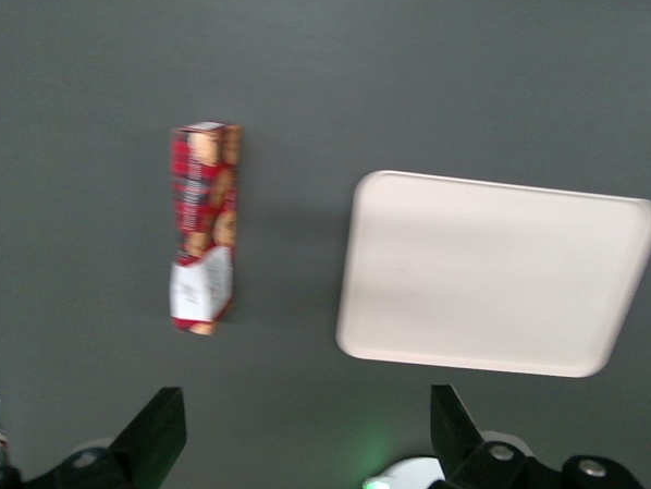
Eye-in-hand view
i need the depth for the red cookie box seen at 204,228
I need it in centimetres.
Close to 42.4 cm.
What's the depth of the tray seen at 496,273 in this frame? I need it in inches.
The tray seen at 496,273 sits about 19.6 in away.
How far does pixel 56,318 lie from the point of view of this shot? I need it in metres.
The depth is 0.529 m.
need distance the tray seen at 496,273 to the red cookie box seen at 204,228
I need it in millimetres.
About 338 mm.
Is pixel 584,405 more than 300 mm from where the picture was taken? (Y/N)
Y
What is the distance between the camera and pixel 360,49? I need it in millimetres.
Around 421 mm.
